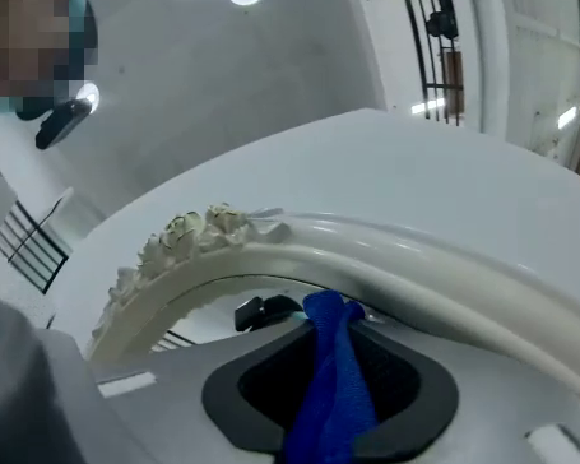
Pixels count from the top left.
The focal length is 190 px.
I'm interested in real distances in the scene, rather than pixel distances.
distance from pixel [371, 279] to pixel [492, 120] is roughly 251.5 cm
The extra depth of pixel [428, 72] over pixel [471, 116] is 45.7 cm.
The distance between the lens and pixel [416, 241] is 9.4 cm.
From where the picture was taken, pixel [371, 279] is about 9.8 cm away.
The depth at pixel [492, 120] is 111.0 cm.
